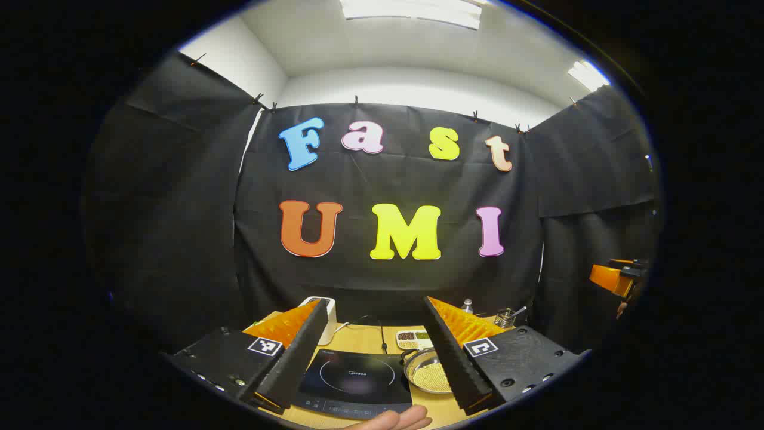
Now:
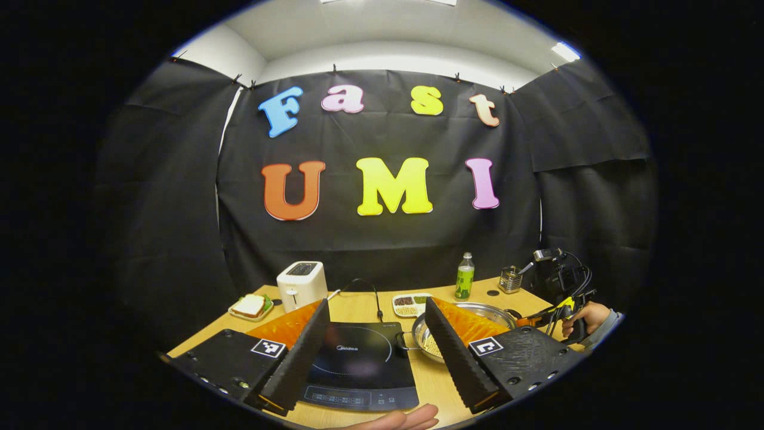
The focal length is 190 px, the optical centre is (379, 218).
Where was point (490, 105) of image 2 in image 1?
[505, 147]
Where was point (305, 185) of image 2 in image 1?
[322, 225]
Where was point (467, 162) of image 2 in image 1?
[477, 211]
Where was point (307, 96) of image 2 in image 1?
[327, 130]
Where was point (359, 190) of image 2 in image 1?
[373, 235]
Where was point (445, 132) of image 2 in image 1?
[459, 179]
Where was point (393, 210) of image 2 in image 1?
[403, 256]
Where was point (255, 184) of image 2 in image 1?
[272, 217]
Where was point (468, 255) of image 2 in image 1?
[468, 302]
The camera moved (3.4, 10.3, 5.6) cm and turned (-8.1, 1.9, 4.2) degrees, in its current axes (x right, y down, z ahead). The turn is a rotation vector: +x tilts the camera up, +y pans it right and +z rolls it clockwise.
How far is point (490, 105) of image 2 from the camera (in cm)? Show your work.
In image 1: (505, 147)
Lens distortion: too large to triangulate
Estimated depth ≈ 78.9 cm
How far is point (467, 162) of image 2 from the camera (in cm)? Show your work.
In image 1: (477, 211)
Lens distortion: too large to triangulate
Estimated depth ≈ 81.8 cm
